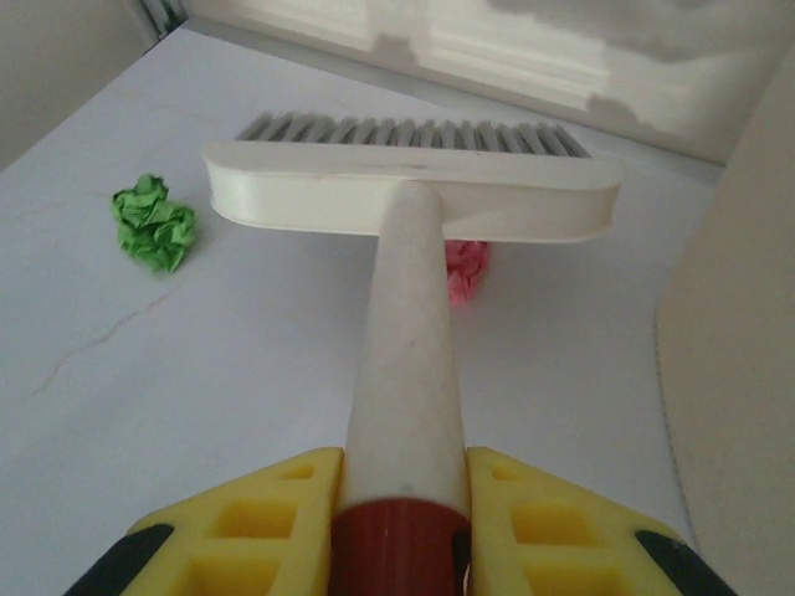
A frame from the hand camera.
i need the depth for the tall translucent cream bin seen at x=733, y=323 Looks like 16.7 centimetres.
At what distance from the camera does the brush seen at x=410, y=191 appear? Around 15.6 centimetres.
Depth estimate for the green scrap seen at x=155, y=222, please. Around 29.6 centimetres.
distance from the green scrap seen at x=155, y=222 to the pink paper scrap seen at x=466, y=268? Estimated: 18.9 centimetres.
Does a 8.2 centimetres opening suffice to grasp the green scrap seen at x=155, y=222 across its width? yes
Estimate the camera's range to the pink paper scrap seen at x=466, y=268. It's about 26.9 centimetres away.
